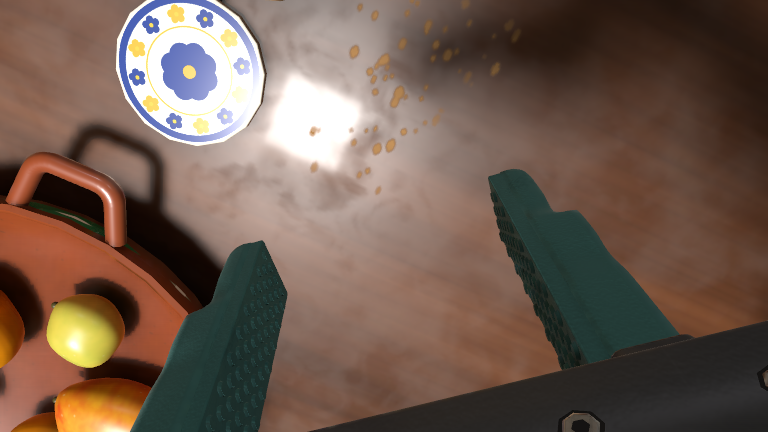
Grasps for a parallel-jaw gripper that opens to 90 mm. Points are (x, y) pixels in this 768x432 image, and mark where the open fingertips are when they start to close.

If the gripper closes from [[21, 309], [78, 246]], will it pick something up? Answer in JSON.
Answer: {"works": false, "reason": "misses"}

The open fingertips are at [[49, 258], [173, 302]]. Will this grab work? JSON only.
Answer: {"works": false, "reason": "misses"}

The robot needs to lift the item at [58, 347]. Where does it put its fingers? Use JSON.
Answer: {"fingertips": [[37, 290], [159, 332]]}

